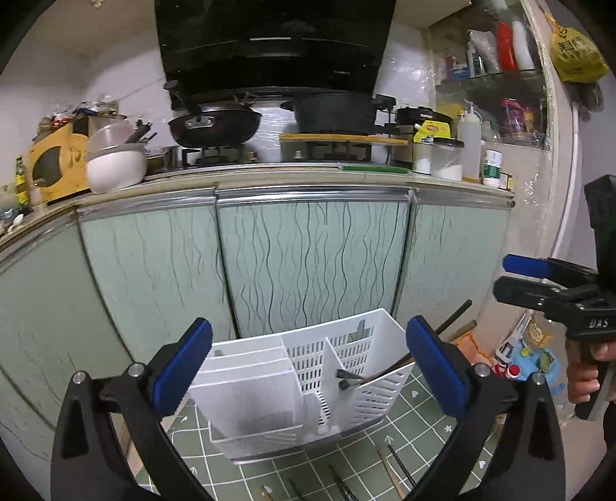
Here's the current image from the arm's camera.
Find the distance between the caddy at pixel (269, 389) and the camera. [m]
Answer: It's 0.195 metres away.
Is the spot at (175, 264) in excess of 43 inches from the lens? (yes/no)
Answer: No
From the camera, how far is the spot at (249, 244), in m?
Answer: Estimated at 0.524 metres.
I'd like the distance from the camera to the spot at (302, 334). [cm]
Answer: Roughly 25.8 centimetres.
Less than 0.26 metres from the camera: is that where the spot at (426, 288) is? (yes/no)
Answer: No
